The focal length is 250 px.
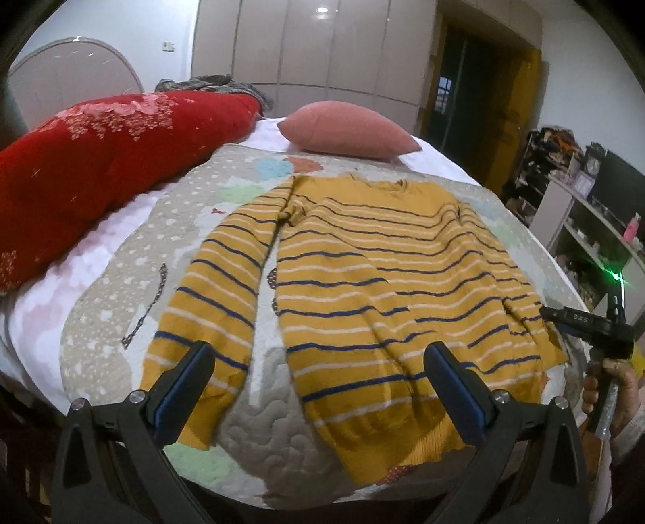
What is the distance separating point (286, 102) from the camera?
1735 mm

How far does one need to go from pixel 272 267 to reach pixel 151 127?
1.200ft

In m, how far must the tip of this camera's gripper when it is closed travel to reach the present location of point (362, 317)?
0.095

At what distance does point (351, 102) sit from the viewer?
1729mm

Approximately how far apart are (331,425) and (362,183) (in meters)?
0.444

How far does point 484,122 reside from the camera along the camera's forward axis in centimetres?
207.1

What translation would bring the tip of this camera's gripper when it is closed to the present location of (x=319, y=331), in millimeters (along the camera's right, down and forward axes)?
(0, 15, 67)

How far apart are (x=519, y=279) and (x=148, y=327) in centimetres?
47.5

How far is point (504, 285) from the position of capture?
0.270 m

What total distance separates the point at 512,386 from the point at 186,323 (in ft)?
0.887

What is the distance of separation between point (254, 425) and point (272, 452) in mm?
24

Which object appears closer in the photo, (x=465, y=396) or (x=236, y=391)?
(x=465, y=396)

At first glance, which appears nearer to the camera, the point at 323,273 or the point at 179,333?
the point at 179,333

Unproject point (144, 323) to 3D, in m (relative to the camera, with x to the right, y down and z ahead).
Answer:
(-0.163, 0.050, 0.184)

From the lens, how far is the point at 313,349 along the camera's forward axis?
183mm

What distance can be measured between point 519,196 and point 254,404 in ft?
8.547

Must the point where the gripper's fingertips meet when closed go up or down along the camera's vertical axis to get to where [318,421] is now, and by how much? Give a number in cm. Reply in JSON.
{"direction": "down", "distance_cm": 6.9}

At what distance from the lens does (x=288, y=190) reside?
382 millimetres

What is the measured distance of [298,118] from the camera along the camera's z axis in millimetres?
561

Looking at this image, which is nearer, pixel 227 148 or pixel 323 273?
pixel 323 273

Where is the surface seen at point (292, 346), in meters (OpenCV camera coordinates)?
(-0.021, 0.059, 0.185)

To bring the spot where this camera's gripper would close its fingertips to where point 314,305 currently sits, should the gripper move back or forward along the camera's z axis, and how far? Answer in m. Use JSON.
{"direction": "forward", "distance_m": 0.086}

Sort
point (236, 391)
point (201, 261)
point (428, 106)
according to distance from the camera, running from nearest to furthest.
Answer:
point (236, 391), point (201, 261), point (428, 106)

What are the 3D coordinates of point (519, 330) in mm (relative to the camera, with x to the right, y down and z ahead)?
(237, 72, 217)

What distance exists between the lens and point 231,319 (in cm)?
18.5

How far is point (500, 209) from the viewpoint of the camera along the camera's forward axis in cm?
53.6

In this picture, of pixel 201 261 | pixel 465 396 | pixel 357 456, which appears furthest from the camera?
pixel 201 261
